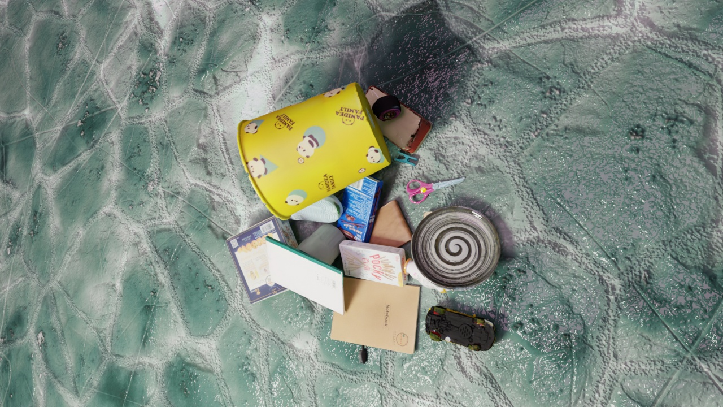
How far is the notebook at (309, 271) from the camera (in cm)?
118.8
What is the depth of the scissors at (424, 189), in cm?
113.1
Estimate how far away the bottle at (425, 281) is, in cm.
109.3
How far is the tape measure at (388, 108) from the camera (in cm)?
110.6
